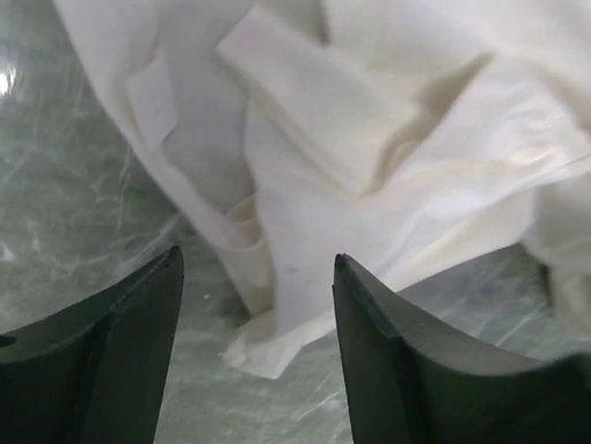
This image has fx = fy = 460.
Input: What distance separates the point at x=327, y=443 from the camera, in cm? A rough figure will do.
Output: That's 35cm.
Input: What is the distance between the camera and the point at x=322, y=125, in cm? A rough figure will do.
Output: The depth is 21cm.
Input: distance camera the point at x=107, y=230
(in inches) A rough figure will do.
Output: The point at x=107, y=230 sits about 8in away.
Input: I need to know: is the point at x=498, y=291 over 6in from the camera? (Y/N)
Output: Y
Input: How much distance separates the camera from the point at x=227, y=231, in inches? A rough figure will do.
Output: About 8in.
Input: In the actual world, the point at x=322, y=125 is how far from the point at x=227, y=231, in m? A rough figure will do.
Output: About 0.07m, straight-line.
